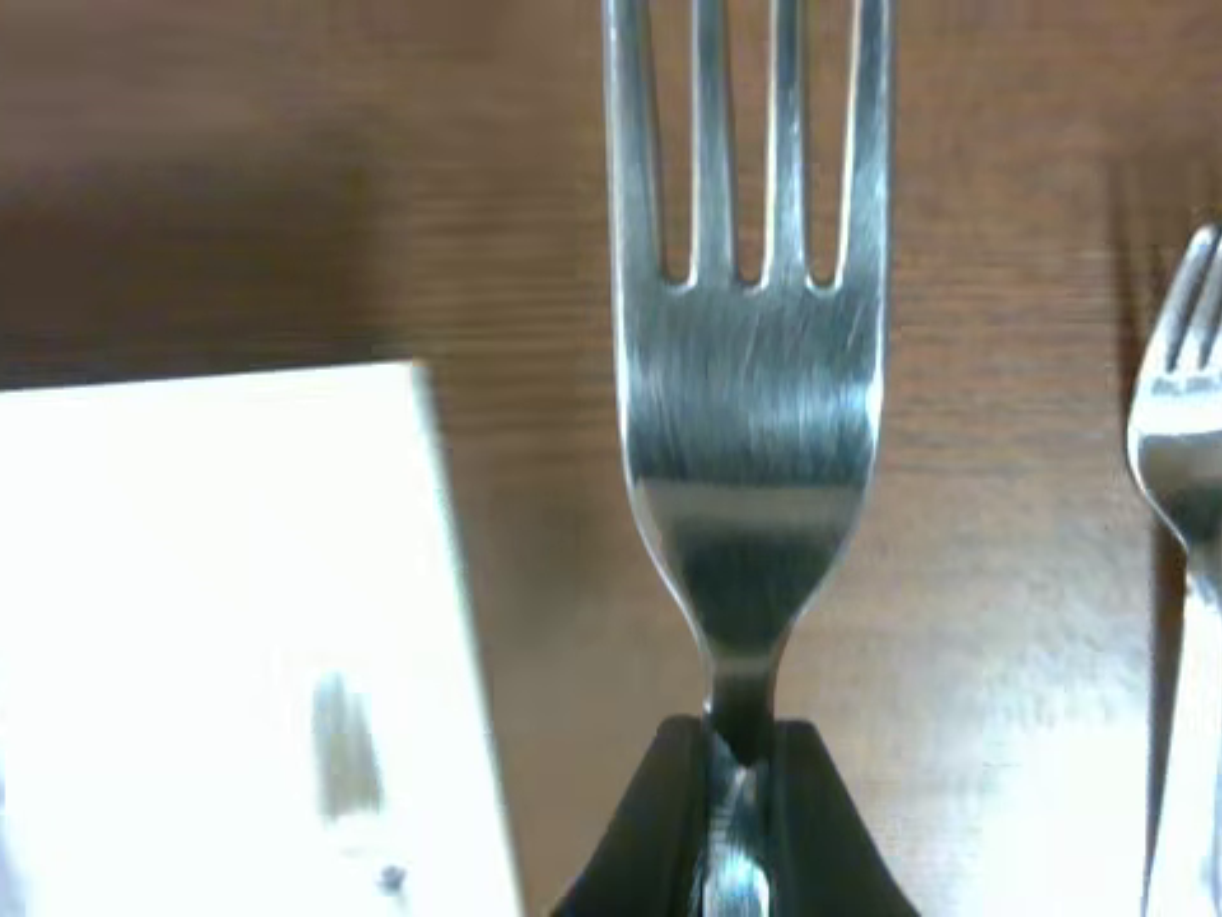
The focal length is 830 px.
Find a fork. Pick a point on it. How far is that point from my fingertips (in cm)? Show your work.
Where the fingertips would meet: pixel (729, 759), depth ~ 9.5 cm
Fork: pixel (747, 357), depth ~ 8.3 cm
Forward = object depth - fingertip depth = 8.3 - 9.5 = -1.2 cm
Right of the fingertips ~ 0.2 cm
Down from the fingertips ~ -4.5 cm
Distance = sqrt(forward**2 + right**2 + down**2) = sqrt((-1.2)**2 + 0.2**2 + (-4.5)**2) = 4.7 cm
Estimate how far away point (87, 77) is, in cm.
17.0
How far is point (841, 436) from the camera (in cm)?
8.5
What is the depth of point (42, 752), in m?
0.209
